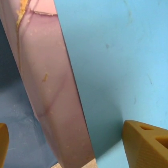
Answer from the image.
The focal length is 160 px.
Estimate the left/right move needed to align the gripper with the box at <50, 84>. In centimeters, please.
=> Left: 0.6 cm
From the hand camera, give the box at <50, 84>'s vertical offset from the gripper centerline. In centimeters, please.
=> Up: 3.8 cm
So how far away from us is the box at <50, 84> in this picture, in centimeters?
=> 6.7 cm
